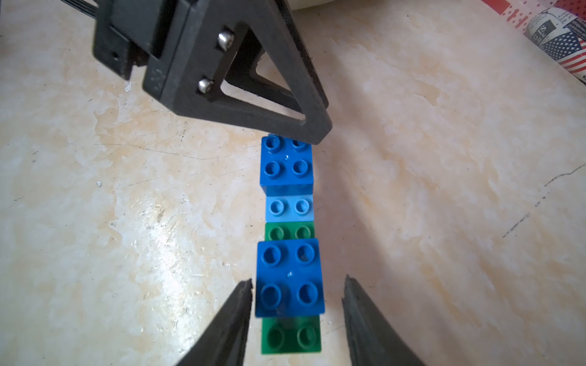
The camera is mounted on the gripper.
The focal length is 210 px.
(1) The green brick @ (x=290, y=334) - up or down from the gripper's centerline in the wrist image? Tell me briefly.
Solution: Move the hand down.
